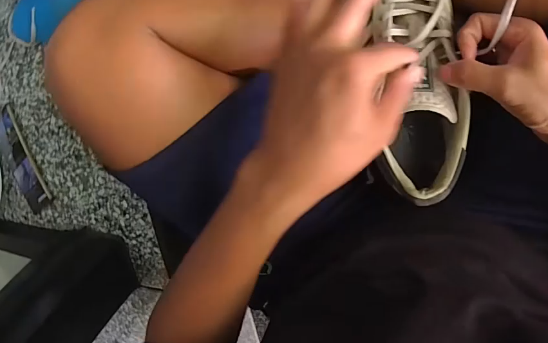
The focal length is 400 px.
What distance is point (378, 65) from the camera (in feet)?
0.804

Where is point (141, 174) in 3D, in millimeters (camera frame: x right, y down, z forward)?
(-131, 1, 373)

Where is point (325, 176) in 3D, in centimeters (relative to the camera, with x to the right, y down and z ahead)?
(3.4, 0.3, 25.6)

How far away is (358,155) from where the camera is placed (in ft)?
0.849

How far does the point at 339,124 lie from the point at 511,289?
179mm

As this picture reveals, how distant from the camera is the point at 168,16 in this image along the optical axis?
12.25 inches

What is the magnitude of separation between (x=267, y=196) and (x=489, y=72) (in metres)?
0.182

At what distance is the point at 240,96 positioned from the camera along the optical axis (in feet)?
1.150

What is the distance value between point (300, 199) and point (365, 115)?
0.228ft

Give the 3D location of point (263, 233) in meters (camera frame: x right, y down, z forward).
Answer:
(-0.008, 0.042, 0.275)

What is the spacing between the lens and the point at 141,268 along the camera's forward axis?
0.523m

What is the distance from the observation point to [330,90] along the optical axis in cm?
23.7

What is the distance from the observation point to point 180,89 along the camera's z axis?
0.331 metres

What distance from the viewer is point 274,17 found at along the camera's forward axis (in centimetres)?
32.1

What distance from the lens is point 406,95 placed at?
27.3 centimetres
